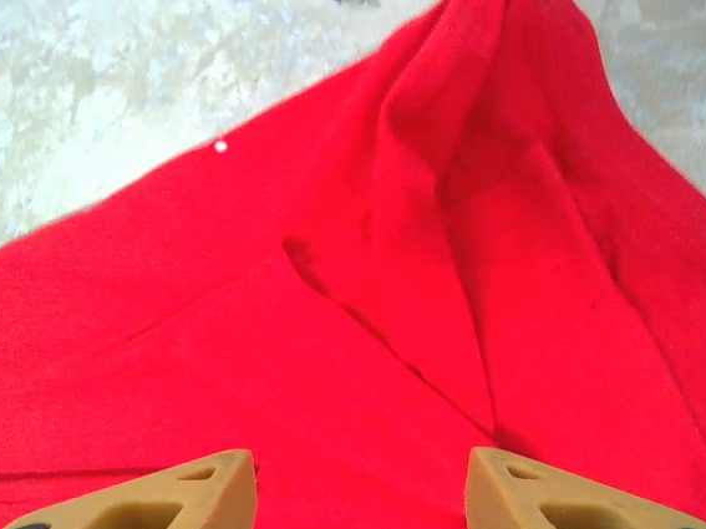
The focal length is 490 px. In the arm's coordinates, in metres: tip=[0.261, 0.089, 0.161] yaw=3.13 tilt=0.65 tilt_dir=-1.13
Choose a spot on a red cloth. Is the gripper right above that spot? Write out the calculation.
Red cloth: pixel (440, 258)
Spot straight below the gripper: (459, 399)
Offset right in the picture ≈ -0.009 m
Offset up in the picture ≈ 0.067 m
Picture right, in the arm's axes = (cos(yaw), sin(yaw)) = (cos(3.13), sin(3.13)) = (-1.000, 0.012)
Picture up, in the arm's axes = (-sin(yaw), cos(yaw)) = (-0.012, -1.000)
Move = offset right × picture right + offset up × picture up = -0.009 × (-1.000, 0.012) + 0.067 × (-0.012, -1.000) = (0.008, -0.067) m
New position = tip + move = (0.261, 0.089) + (0.008, -0.067) = (0.269, 0.022) m
Distance to move = √(0.008² + (-0.067)²) = 0.067 m
Lined up (within 0.02 m)? 0.067 ≥ 0.02, so no
